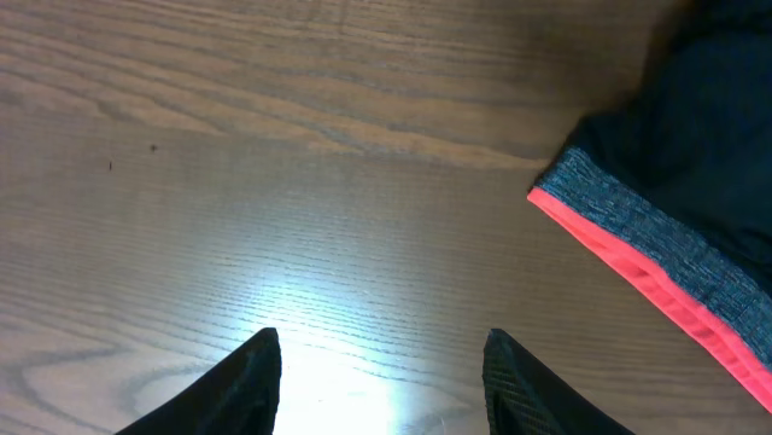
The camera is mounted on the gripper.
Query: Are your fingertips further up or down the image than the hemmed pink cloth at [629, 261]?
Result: down
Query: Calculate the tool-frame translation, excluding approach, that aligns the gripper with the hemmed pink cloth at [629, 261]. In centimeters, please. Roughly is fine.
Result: 17 cm to the right, then 7 cm down
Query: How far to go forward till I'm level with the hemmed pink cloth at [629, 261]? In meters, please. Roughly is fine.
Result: 0.17 m
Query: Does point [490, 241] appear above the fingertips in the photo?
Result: yes
